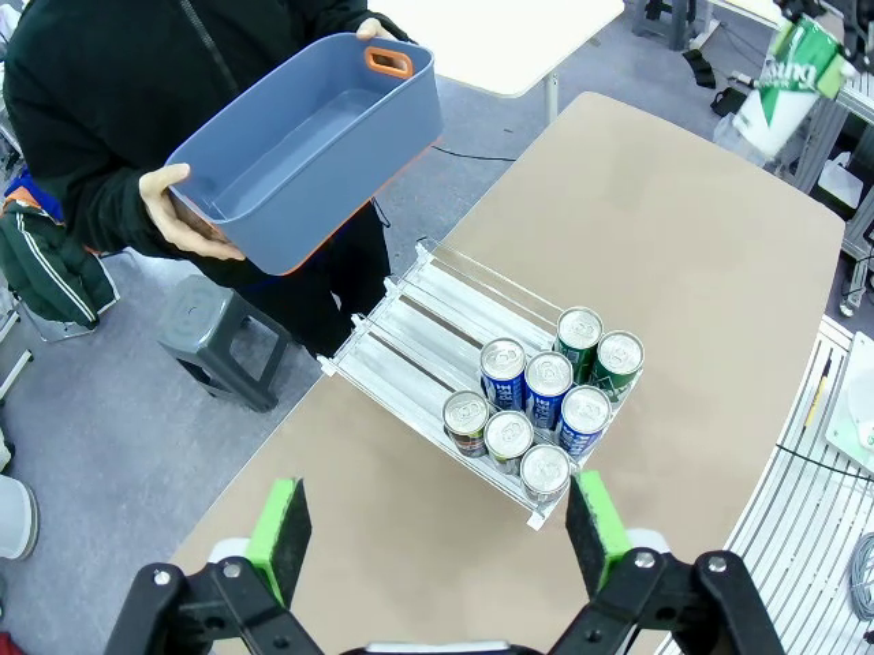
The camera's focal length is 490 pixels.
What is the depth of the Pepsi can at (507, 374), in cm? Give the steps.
Actual size ≈ 4.5 cm
Opposite edges: (481, 374), (523, 374)
Apparent size = 523 - 481 = 42 px
Distance from the camera = focal length · actual size / apparent size = 490 · 4.5 / 42 = 52.5 cm
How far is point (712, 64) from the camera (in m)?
2.196
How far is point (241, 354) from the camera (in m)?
1.776
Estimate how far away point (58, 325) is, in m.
2.011
